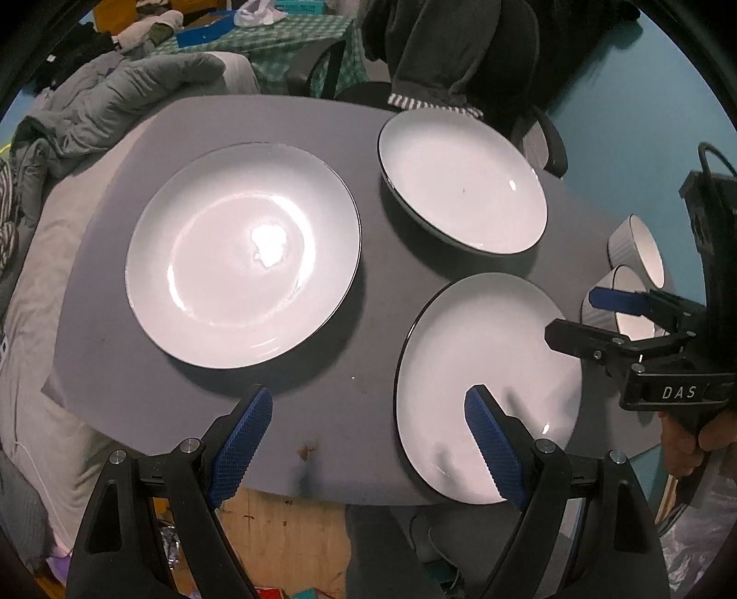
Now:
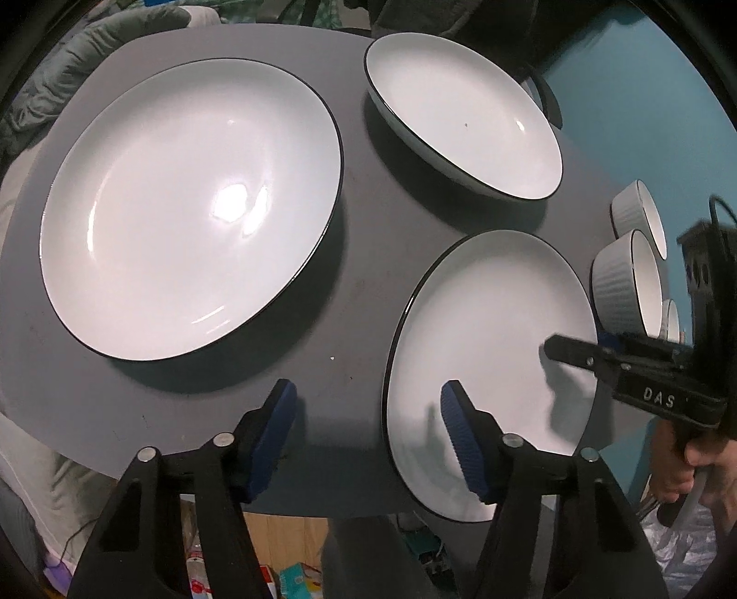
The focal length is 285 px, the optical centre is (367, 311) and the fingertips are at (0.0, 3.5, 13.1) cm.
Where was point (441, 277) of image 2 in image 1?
[438, 310]
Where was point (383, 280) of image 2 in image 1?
[393, 320]
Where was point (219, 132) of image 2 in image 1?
[266, 205]
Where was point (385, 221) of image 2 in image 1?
[393, 276]
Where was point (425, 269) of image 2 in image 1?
[423, 304]
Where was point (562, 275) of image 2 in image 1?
[546, 311]
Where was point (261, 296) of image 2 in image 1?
[303, 332]
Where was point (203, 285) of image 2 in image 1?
[258, 322]
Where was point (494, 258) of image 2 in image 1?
[485, 296]
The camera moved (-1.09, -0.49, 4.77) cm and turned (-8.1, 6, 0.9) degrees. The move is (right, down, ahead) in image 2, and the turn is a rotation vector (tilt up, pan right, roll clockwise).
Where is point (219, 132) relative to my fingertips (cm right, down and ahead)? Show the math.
In image 1: (266, 205)
Lens distortion: too large to triangulate
Estimated depth ≈ 12.1 cm
Right of the camera ≈ -8.4 cm
Down from the camera ≈ -10.1 cm
From the fingertips = (right, down, depth) − fingertips = (-8.4, -10.1, 12.1) − (0.0, 3.5, 13.1) = (-8.4, -13.6, -1.0) cm
Would closing now pinch that exact spot? no
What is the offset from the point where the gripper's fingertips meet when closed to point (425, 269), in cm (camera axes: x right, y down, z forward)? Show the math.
In image 1: (423, 304)
Lens distortion: small
With the camera's turn undone = (423, 304) rotated by (8.1, -6, -0.9) degrees = (393, 263)
Shift in x = 393 − 425 = -32 px
Pixels from centre = 393 − 367 = 26 px
Depth = (focal length × move right − pixels from centre × move ahead) / shift = (285 × (-1.09) − 26 × 4.77) / (-32) = (-310.65 − 124.02) / (-32) = -434.67 / (-32) = 13.6 cm
Right of the camera = (x − centre x) × depth / focal length = (425 − 367) × 13.6 / 285 = 2.8 cm
Down from the camera = (y − centre y) × depth / focal length = (269 − 311) × 13.6 / 285 = -2.0 cm
From the fingertips = (right, down, depth) − fingertips = (2.8, -2.0, 13.6) − (0.0, 3.5, 13.1) = (2.8, -5.5, 0.5) cm
Would closing now pinch that exact spot? no
